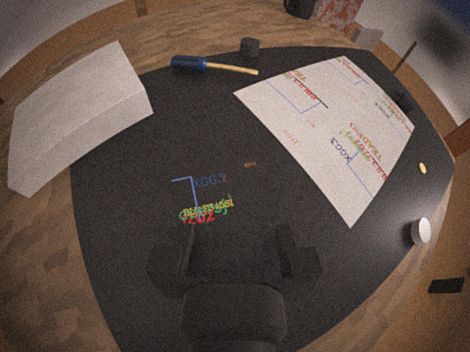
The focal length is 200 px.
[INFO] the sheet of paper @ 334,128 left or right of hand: right
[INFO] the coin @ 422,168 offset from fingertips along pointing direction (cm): 9.1
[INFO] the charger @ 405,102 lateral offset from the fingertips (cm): right: 33.9
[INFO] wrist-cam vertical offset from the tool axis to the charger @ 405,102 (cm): up: 12.0
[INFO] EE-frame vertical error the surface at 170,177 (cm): up: 2.7
